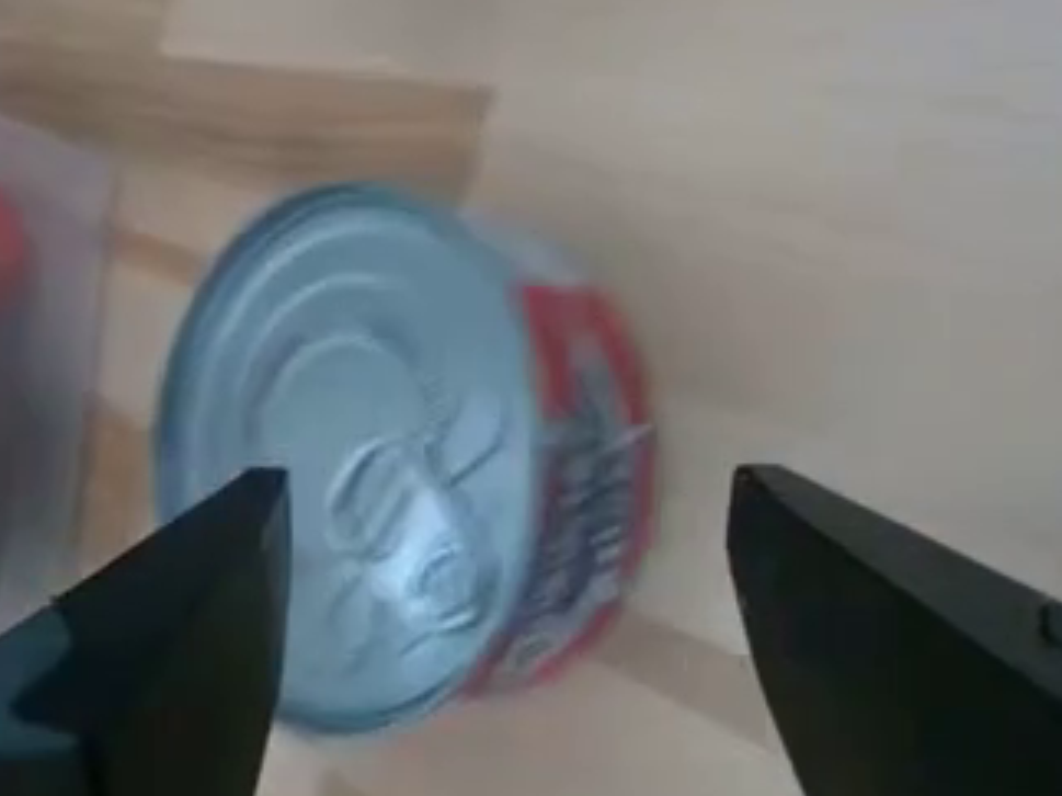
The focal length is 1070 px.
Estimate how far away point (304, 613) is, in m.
0.17
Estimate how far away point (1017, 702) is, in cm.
6.3
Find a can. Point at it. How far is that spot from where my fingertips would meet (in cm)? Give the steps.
Where the fingertips would meet: at (530, 495), depth ≈ 11.0 cm
Can: at (409, 462), depth ≈ 16.2 cm
Forward = object depth − fingertip depth = 16.2 − 11.0 = 5.2 cm
Right of the fingertips ≈ -1.3 cm
Down from the fingertips ≈ 0.4 cm
Distance = √(forward² + right² + down²) = √(5.2² + (-1.3)² + 0.4²) = 5.4 cm
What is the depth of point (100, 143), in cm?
28.7
